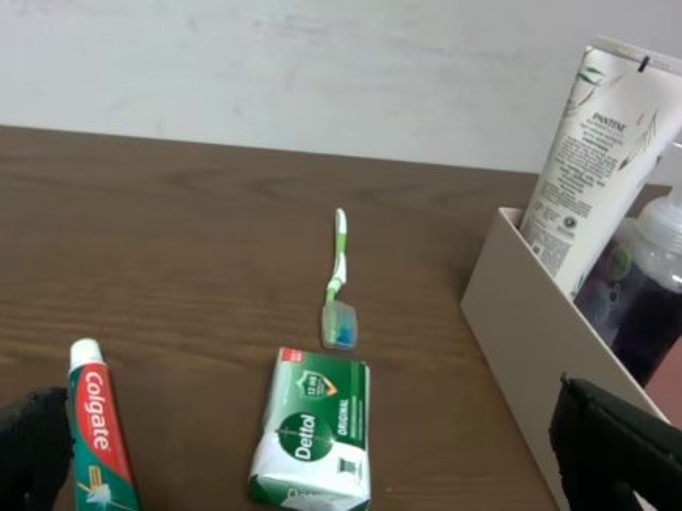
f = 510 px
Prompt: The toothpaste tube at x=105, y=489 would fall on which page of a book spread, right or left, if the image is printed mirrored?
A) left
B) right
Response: B) right

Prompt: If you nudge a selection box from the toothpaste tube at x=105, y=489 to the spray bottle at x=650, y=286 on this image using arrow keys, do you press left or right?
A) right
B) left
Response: A) right

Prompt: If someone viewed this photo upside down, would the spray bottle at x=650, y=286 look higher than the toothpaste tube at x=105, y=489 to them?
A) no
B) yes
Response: A) no

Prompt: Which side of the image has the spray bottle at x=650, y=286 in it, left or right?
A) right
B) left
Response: A) right

